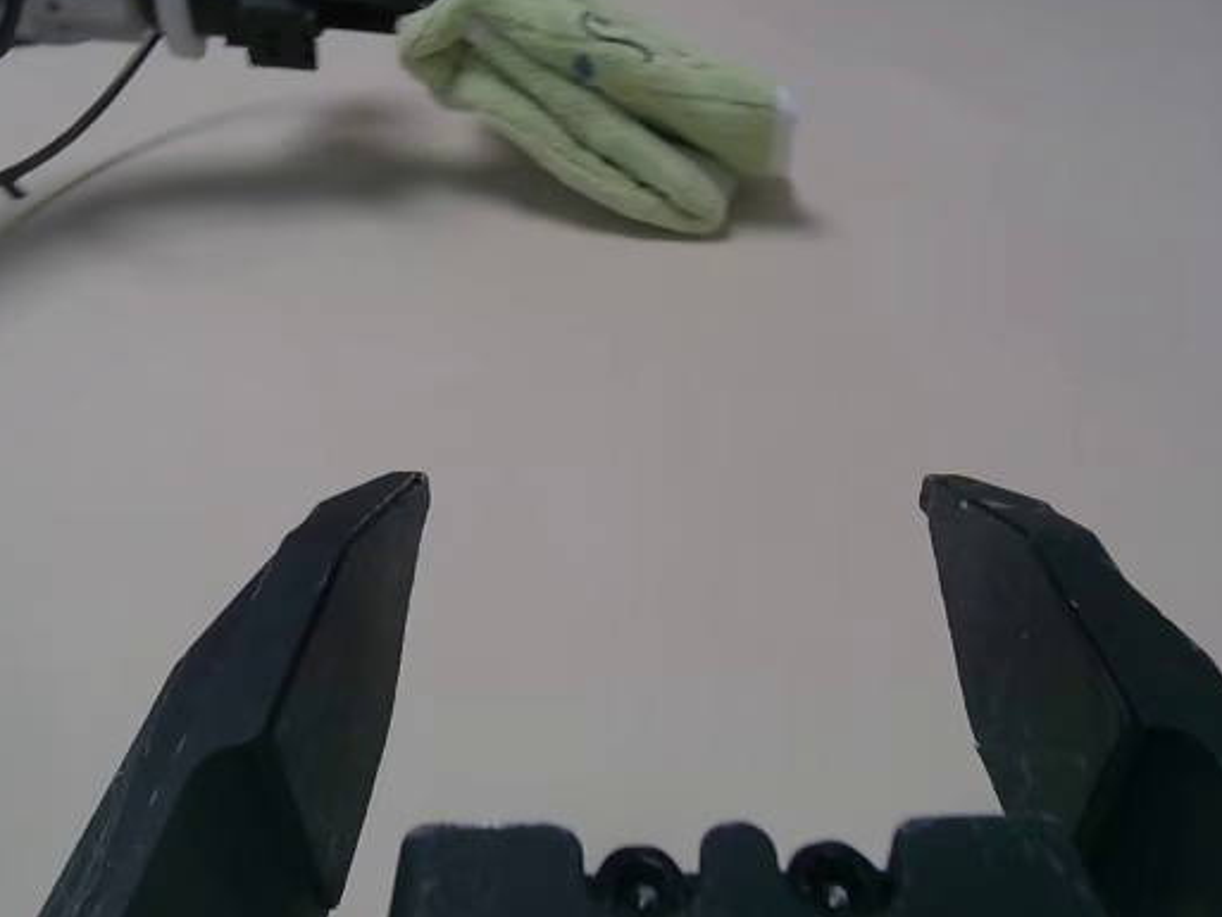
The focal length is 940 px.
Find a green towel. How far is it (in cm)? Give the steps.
Location: (646, 125)
Edge pixels: (430, 7), (748, 175)
Size in the image = sqrt((748 - 430)^2 + (175 - 7)^2) = 360 px
Real size ≈ 15.1 cm
Distance = focal length * real size / size in the image = 940 * 15.1 / 360 = 39.4 cm
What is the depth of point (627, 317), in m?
0.35
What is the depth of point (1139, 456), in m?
0.29
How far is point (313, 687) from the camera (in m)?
0.09
